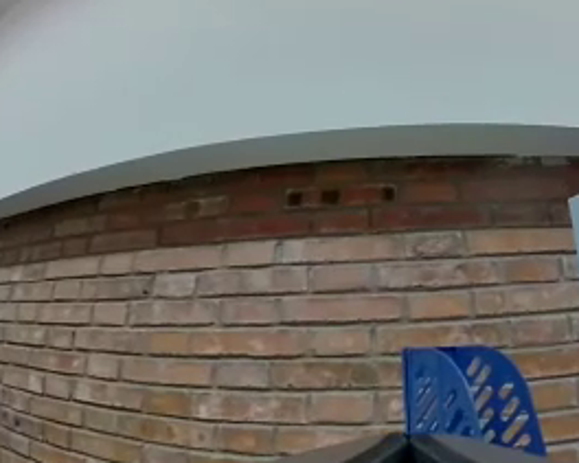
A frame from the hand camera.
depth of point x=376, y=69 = 585 mm.
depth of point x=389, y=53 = 592 mm.
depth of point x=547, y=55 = 484 mm.
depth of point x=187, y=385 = 633 mm.
